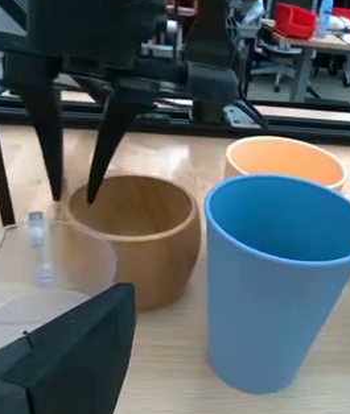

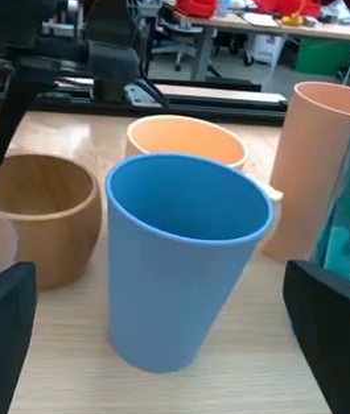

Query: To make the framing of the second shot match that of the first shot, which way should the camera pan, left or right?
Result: left
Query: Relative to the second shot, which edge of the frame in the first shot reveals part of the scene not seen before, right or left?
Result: left
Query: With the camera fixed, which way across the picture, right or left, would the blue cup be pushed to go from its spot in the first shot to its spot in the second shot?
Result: left
